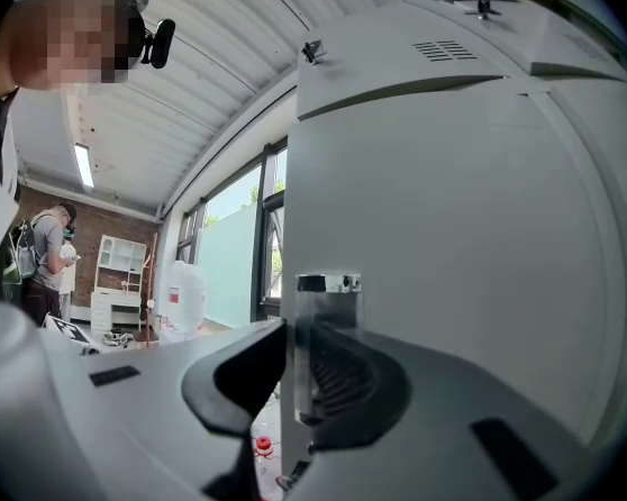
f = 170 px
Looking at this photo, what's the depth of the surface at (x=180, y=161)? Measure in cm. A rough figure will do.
191 centimetres
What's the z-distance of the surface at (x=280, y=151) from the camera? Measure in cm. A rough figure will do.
158 centimetres
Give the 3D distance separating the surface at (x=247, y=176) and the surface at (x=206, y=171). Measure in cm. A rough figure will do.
63 centimetres
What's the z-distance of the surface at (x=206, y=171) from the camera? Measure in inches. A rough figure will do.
73 inches
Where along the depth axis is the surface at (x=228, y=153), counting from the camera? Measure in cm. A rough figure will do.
160 centimetres
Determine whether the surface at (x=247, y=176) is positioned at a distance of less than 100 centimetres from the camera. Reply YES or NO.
NO
